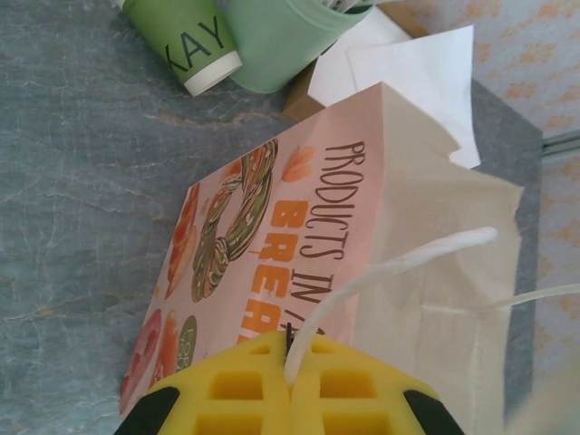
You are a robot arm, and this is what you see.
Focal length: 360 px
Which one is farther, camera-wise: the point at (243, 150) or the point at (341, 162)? point at (243, 150)
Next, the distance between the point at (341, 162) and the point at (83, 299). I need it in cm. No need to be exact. 28
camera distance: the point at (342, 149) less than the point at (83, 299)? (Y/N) Y
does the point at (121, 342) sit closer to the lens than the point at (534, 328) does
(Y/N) Y
